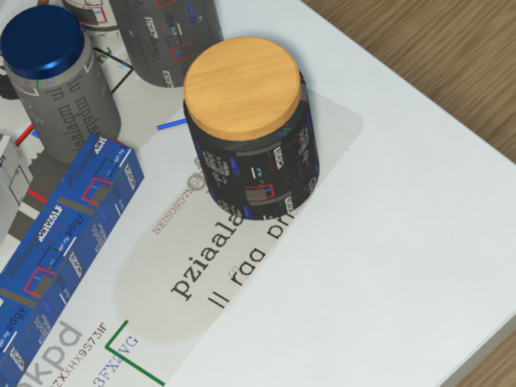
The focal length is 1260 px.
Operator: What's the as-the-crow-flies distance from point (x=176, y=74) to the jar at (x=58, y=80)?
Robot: 0.127 meters.
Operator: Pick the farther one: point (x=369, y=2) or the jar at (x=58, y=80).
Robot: Point (x=369, y=2).
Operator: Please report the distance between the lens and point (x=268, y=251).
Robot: 0.946 meters.
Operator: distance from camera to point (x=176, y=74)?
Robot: 1.016 meters.
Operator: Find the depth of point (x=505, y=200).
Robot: 0.942 meters.
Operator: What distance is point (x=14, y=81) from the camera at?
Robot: 0.926 meters.
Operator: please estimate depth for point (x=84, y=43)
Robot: 0.925 meters.
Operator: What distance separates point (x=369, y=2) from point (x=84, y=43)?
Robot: 1.297 meters.
